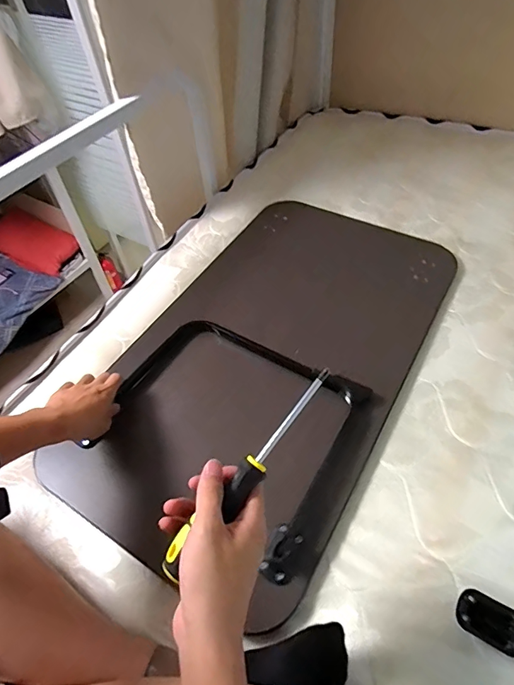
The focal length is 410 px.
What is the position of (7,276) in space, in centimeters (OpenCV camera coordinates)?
(-139.6, -36.8, 231.5)

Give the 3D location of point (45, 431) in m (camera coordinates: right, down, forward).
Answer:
(-0.221, 0.094, 0.433)

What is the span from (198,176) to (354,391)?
1.835ft

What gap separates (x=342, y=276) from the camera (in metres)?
0.725

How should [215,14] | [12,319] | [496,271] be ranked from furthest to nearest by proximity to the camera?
[12,319], [215,14], [496,271]

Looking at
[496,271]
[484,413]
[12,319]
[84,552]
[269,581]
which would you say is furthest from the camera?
[12,319]

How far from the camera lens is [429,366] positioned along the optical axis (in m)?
0.620

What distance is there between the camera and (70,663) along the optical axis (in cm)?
38.4

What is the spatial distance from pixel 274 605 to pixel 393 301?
1.581ft

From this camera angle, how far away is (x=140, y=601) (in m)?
0.455

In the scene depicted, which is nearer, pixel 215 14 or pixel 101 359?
pixel 101 359

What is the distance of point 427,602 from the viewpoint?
434 mm

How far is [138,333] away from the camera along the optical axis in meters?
0.677

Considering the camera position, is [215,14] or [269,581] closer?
[269,581]

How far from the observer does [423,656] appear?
407mm

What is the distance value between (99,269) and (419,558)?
2.484 m

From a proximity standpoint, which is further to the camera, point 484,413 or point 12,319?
point 12,319

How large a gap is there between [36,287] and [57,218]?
1.335 ft

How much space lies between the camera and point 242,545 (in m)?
0.290

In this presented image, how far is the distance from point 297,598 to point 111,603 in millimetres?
206

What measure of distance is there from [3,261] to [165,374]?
223.9cm

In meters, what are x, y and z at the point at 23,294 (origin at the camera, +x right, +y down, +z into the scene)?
(-1.287, -0.265, 2.279)

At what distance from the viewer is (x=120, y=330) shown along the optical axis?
67.5 centimetres
